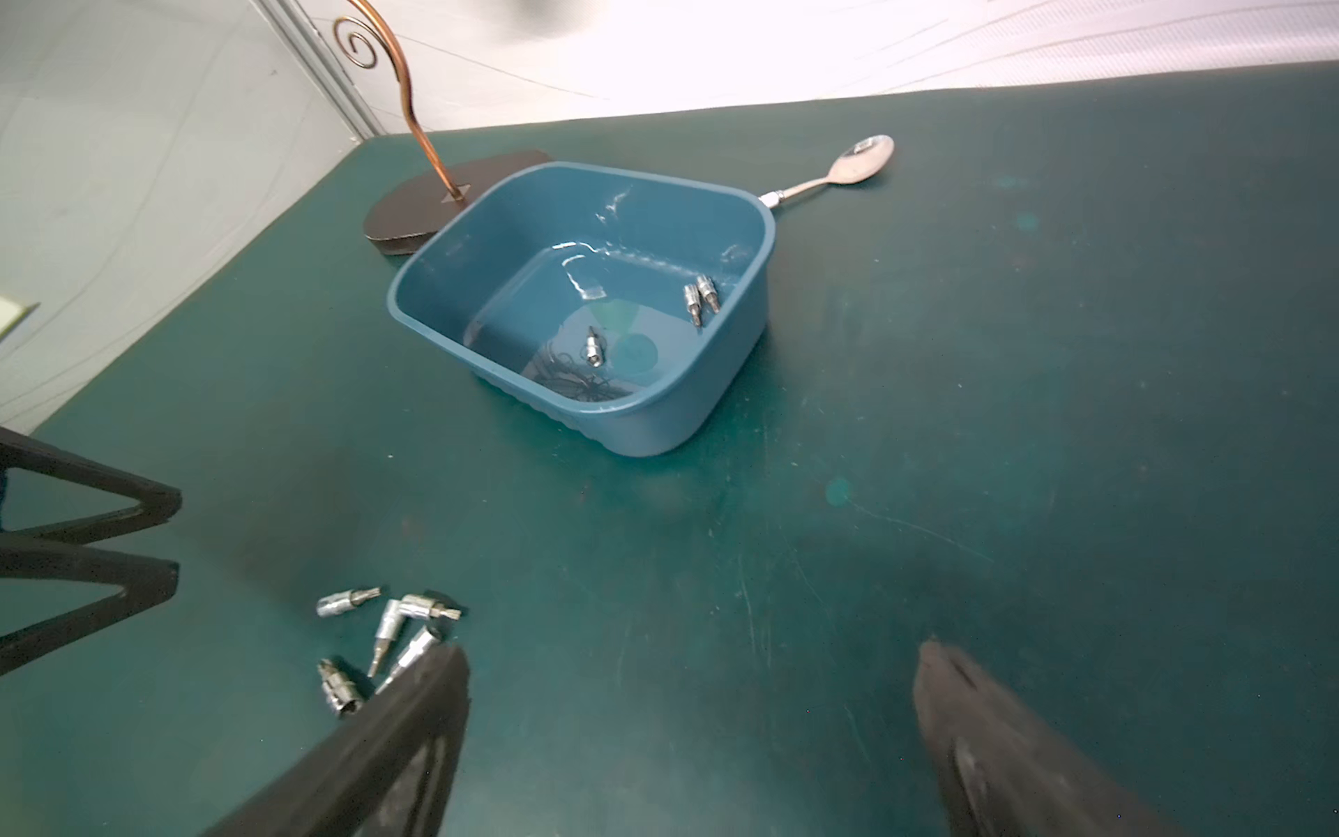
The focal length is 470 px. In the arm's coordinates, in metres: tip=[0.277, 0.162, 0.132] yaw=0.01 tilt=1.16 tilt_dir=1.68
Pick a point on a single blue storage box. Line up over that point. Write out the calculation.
Single blue storage box: at (653, 427)
Going straight down, the gripper lands at: (745, 752)
Offset right in the image ≈ -0.033 m
Offset up in the image ≈ 0.125 m
Image right, in the arm's axes = (cos(yaw), sin(yaw)) = (cos(0.01), sin(0.01)) = (1.000, 0.010)
Image up, in the arm's axes = (-sin(yaw), cos(yaw)) = (-0.010, 1.000)
Move = offset right * image right + offset up * image up = -0.033 * (1.000, 0.010) + 0.125 * (-0.010, 1.000) = (-0.034, 0.125) m
Target = tip + move = (0.277, 0.162) + (-0.034, 0.125) = (0.243, 0.287) m
Length of the move = sqrt((-0.034)^2 + 0.125^2) = 0.130 m
Lined up before moving (within 0.02 m)? 0.130 >= 0.02, so no
